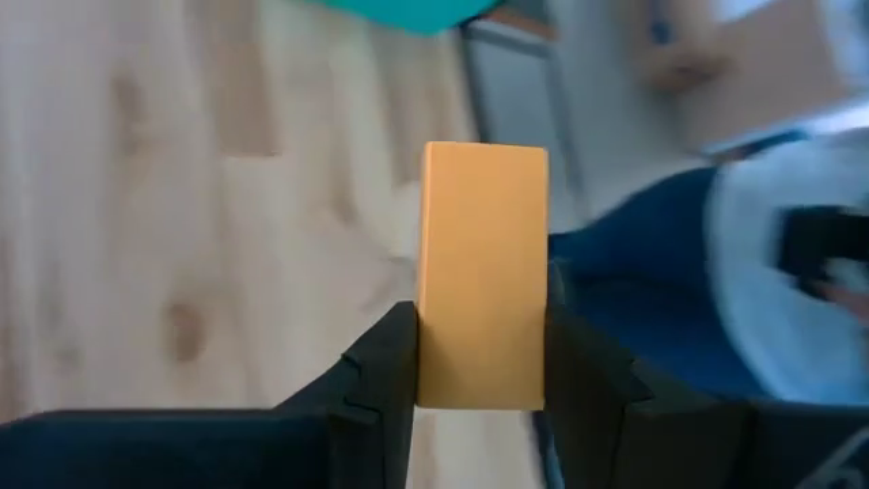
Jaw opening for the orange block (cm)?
3.0

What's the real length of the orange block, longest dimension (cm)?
6.3

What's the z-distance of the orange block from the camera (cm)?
10.4

